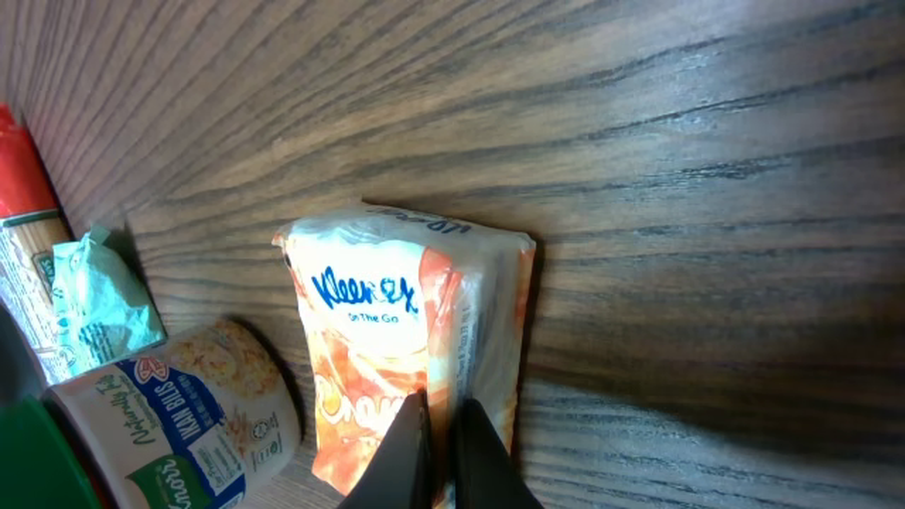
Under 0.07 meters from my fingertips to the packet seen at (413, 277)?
Yes.
